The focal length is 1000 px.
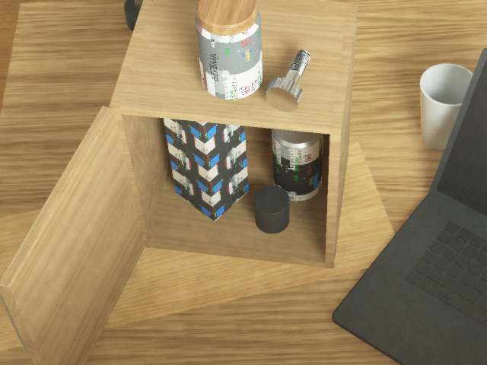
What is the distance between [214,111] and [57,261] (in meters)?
0.235

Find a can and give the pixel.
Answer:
(297,163)

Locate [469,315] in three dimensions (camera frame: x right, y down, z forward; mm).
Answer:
(281, 165, 1242)

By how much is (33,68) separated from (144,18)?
41.2 cm

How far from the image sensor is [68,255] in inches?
42.99

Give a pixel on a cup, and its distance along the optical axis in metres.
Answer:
(442,90), 1.403 metres

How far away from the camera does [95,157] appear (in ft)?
3.592

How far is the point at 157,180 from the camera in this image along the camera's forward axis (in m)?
1.337

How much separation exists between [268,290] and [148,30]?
1.203 feet

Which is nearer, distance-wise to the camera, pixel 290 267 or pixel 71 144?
pixel 290 267

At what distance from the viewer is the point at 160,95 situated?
1.116 meters

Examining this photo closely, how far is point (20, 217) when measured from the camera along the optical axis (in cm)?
137.4

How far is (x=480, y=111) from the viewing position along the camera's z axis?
127.0 cm

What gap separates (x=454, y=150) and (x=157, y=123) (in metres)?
0.390

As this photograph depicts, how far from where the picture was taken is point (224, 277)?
1.301 metres

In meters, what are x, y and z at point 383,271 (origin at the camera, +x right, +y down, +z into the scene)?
(0.180, 0.115, 1.285)

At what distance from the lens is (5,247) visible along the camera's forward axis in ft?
4.412

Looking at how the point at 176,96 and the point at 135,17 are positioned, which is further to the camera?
the point at 135,17

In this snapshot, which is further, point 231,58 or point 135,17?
point 135,17
